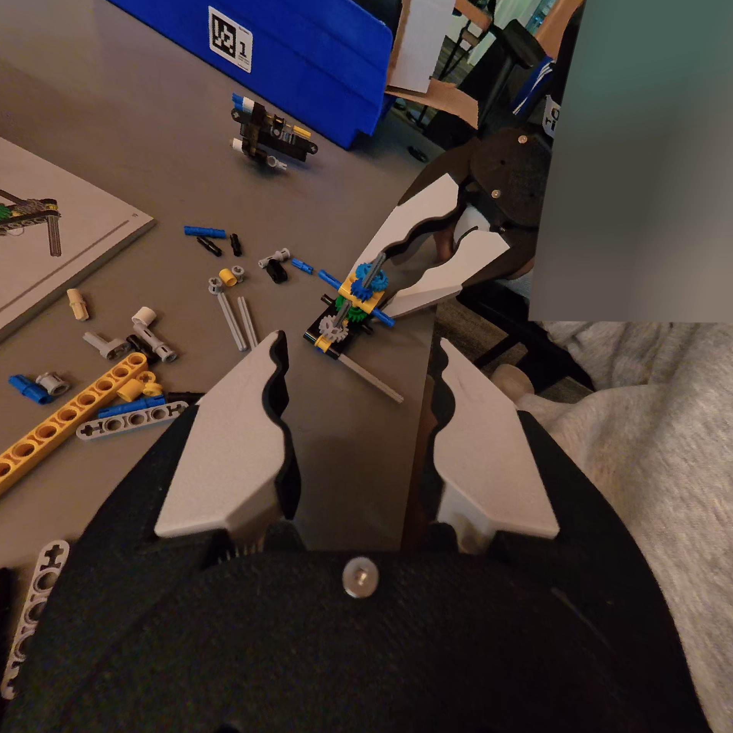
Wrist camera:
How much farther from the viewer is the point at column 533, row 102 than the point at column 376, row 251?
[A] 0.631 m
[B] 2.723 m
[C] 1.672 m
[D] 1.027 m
[D] 1.027 m
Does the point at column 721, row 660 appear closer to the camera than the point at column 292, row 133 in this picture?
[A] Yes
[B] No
[A] Yes
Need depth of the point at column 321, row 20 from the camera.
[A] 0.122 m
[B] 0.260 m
[B] 0.260 m
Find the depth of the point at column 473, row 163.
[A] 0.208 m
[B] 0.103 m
[A] 0.208 m
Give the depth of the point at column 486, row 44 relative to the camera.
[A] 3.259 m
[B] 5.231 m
[A] 3.259 m
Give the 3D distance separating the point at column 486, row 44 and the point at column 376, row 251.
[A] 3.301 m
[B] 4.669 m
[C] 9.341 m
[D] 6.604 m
[B] 4.669 m
